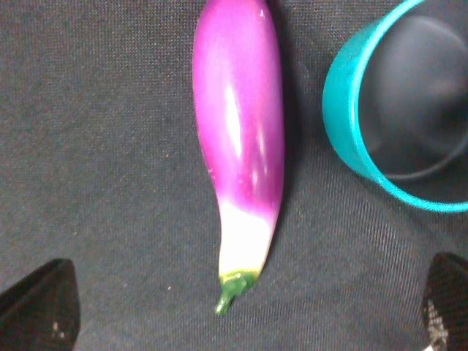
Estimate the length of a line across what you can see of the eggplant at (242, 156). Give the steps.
True size ≈ 4.6 cm
Edges: (204, 158), (284, 154)
Size in the image = √((284 - 204)² + (158 - 154)²) = 80 px
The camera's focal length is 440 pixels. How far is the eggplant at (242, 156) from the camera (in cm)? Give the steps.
Depth = focal length × true size / size in the image = 440 × 4.6 / 80 = 25.3 cm
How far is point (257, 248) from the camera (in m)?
0.268
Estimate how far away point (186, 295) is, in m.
0.303
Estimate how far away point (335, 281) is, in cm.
30.3
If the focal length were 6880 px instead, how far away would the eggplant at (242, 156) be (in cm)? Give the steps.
Depth = focal length × true size / size in the image = 6880 × 4.6 / 80 = 395.6 cm
